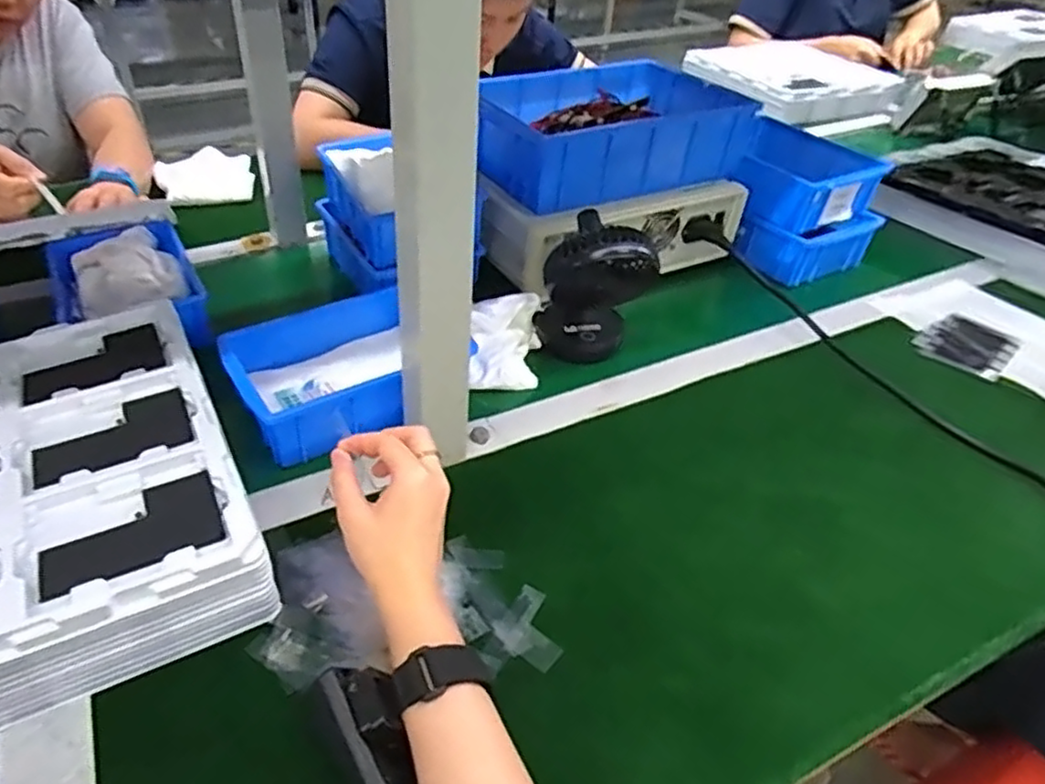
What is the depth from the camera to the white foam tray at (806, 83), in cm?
131.3
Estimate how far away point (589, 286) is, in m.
0.596
